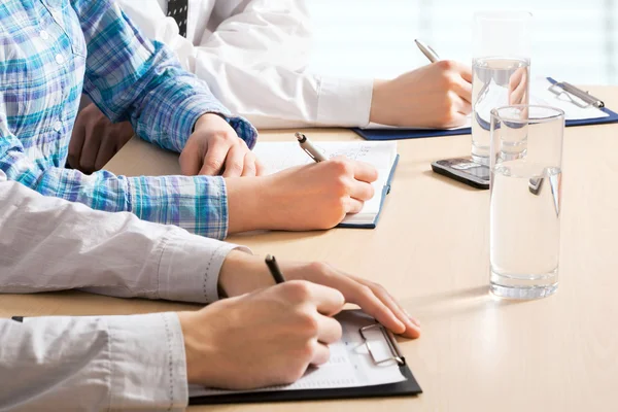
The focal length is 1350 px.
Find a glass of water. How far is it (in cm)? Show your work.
Pixel: (524, 200)
Edges: (522, 297), (526, 105)
Span in the image = sqrt((526 - 522)^2 + (297 - 105)^2) = 192 px
Actual span: about 17.2 cm
Distance = focal length * actual span / span in the image = 1350 * 17.2 / 192 = 120.9 cm
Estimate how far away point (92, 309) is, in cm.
121.7
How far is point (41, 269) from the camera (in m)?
1.25
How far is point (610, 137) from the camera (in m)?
1.69
